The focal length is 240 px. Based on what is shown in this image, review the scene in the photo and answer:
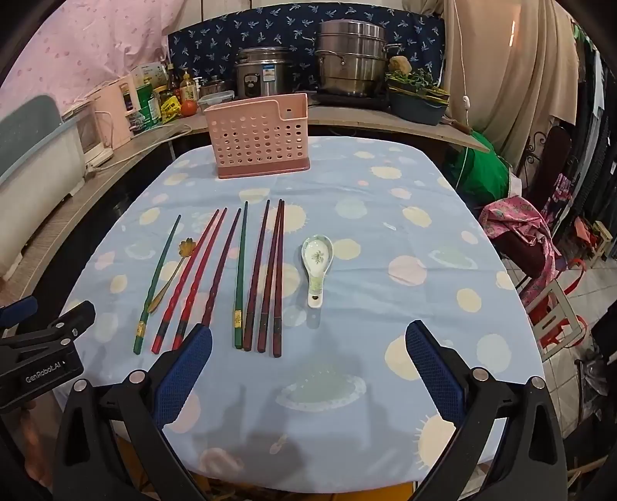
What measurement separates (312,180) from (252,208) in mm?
123

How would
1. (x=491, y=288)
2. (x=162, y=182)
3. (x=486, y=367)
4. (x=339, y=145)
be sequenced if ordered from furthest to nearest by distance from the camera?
(x=339, y=145), (x=162, y=182), (x=491, y=288), (x=486, y=367)

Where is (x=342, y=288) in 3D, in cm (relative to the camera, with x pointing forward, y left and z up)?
(25.2, -3.4, -3.2)

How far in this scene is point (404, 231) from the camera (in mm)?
312

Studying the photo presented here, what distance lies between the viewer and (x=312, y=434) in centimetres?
15.4

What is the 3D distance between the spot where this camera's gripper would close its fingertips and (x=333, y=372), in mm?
91

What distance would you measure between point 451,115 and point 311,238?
116.3cm

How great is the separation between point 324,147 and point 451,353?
0.537 m

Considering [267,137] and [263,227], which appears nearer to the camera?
[263,227]

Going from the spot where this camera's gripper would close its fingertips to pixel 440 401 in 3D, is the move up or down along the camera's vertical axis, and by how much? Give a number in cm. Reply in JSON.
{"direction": "down", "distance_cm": 1.9}

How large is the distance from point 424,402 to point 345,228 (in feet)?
0.759

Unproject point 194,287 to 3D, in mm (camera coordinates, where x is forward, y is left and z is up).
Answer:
(253, 134, -33)

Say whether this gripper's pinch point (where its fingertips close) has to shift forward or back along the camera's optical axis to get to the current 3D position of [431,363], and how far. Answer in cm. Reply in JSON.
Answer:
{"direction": "back", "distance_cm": 4.7}

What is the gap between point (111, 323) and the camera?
215mm

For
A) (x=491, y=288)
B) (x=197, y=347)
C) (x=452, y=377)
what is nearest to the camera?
(x=452, y=377)

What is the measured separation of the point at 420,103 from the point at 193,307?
0.842 m

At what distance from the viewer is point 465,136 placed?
662 millimetres

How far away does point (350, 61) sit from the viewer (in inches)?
24.01

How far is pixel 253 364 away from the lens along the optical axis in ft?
0.648

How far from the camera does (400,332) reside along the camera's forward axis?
215 mm

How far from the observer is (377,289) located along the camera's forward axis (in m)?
0.250

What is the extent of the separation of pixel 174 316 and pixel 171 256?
102 mm

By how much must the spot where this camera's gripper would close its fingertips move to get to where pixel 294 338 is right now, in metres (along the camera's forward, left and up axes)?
(0.087, 0.016, -0.038)

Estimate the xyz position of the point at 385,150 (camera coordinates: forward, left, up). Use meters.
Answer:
(0.522, -0.184, 0.265)

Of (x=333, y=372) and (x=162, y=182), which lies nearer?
(x=333, y=372)

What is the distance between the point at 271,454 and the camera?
14.1cm

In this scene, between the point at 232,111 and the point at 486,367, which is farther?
the point at 232,111
